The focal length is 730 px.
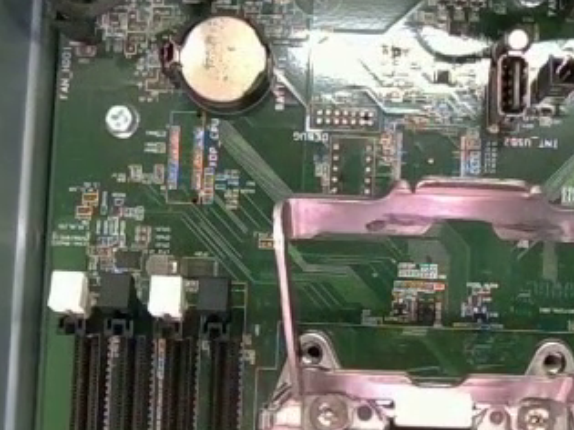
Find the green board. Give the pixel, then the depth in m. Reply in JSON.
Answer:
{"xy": [354, 64], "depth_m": 0.172}

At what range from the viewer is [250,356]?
0.167 m

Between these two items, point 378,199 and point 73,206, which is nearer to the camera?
point 378,199

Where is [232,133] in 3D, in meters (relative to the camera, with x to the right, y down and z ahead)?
(-0.012, -0.019, 0.174)

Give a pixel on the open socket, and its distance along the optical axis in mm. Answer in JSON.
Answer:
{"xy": [429, 407], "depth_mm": 155}

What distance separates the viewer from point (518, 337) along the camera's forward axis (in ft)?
0.527

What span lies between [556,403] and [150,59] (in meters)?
0.123

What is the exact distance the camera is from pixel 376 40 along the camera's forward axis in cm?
17.2

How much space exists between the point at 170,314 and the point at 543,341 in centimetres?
8.4

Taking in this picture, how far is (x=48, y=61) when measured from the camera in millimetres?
178

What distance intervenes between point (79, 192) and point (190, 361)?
0.047m

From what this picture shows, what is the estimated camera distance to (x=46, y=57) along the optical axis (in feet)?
0.583

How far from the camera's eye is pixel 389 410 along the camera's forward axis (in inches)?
6.19

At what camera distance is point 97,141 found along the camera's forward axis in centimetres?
17.7

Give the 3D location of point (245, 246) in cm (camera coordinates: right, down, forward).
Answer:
(-0.9, 0.8, 17.0)

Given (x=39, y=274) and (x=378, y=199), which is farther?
(x=39, y=274)

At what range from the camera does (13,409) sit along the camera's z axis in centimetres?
16.6
